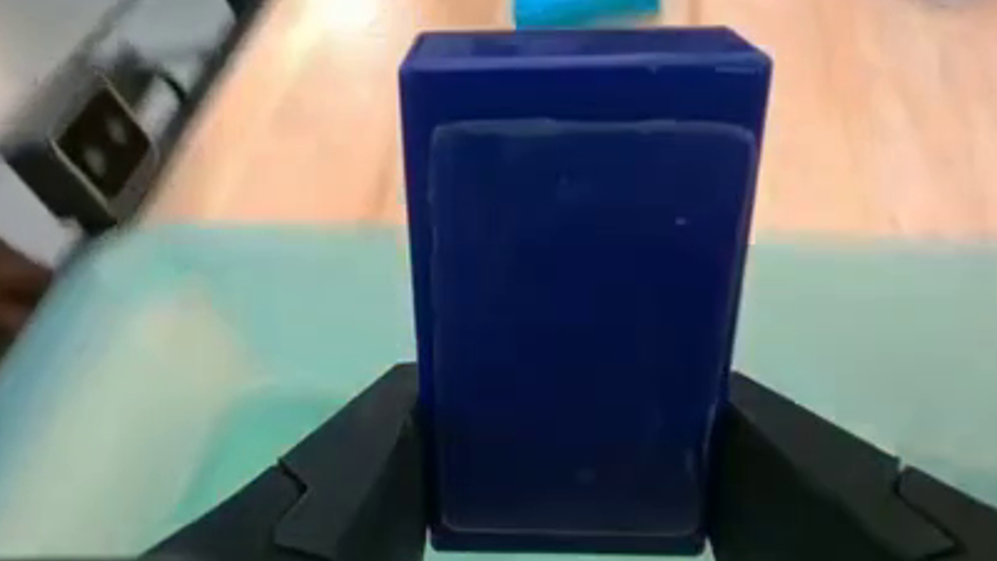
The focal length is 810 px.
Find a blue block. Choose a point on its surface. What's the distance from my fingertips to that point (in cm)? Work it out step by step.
Where the fingertips would meet: at (558, 395), depth ≈ 10.9 cm
Blue block: at (584, 130), depth ≈ 7.6 cm
Forward = object depth − fingertip depth = 7.6 − 10.9 = -3.3 cm
Right of the fingertips ≈ -0.1 cm
Down from the fingertips ≈ -3.0 cm
Distance = √(forward² + right² + down²) = √((-3.3)² + (-0.1)² + (-3.0)²) = 4.5 cm
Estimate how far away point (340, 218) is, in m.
0.305
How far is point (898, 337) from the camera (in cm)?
16.7
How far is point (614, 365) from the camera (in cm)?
8.6
